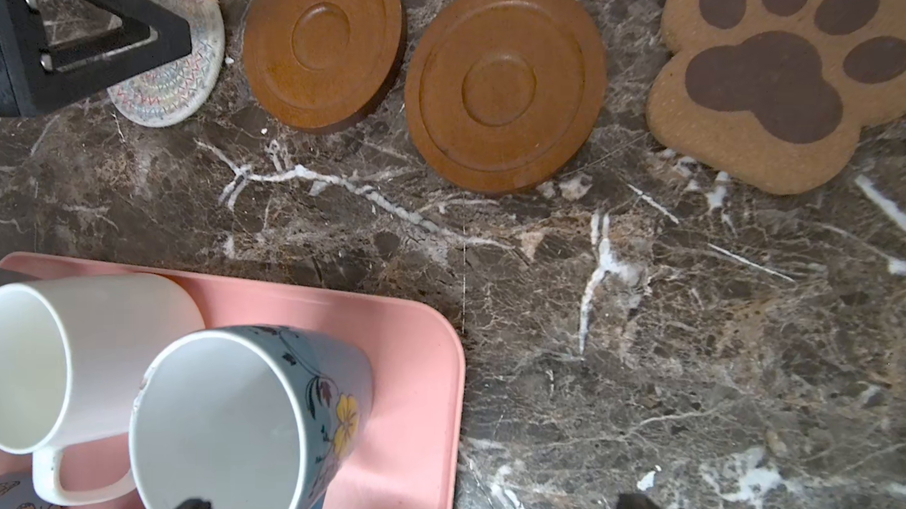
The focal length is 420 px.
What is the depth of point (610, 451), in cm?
21.9
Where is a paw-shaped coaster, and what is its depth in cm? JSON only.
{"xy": [808, 38], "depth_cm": 19.6}
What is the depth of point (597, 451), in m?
0.221
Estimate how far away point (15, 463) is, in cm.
33.2
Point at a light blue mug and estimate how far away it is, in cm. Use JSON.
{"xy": [255, 402], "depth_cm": 22.5}
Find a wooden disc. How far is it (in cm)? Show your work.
Position in the image: (509, 61)
Edges: (437, 16), (574, 153)
Size in pixels = √((574 - 437)² + (153 - 16)²) = 194 px
Actual size ≈ 10.9 cm
Distance = focal length · actual size / size in pixels = 420 · 10.9 / 194 = 23.6 cm
